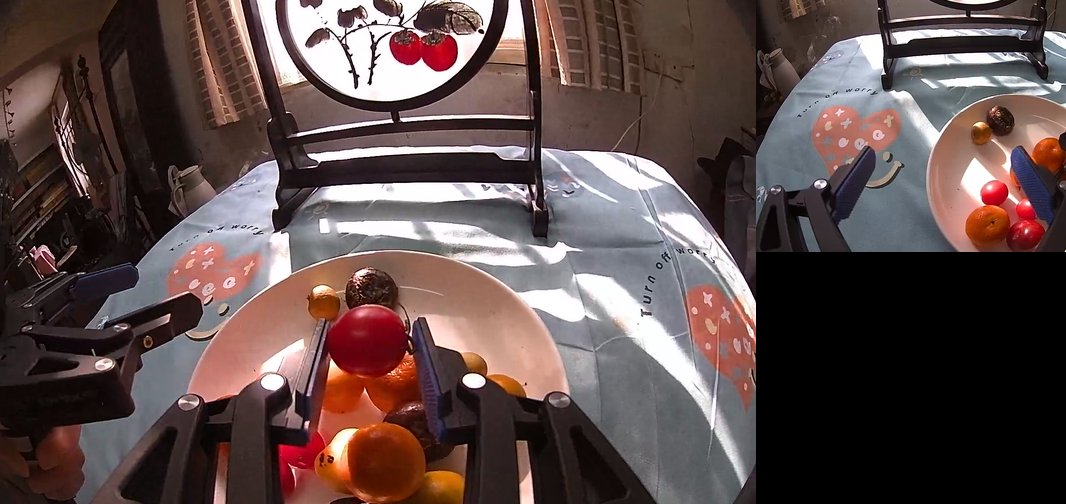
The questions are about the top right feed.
<question>I want the one farther from the camera, the point at <792, 130> or the dark round fruit located at <1000, 121>.
A: the point at <792, 130>
B: the dark round fruit located at <1000, 121></question>
<answer>A</answer>
<question>I want the one farther from the camera, the point at <981, 107> or the point at <935, 168>.
A: the point at <981, 107>
B: the point at <935, 168></question>
<answer>A</answer>
<question>Quick one: depth of the white plate located at <951, 169>?
A: 8.3 inches
B: 4.2 inches</question>
<answer>A</answer>
<question>So how far is the white plate located at <951, 169> from the point at <897, 169>?
A: 6.1 inches
B: 1.9 inches
C: 4.1 inches
D: 2.8 inches</question>
<answer>D</answer>
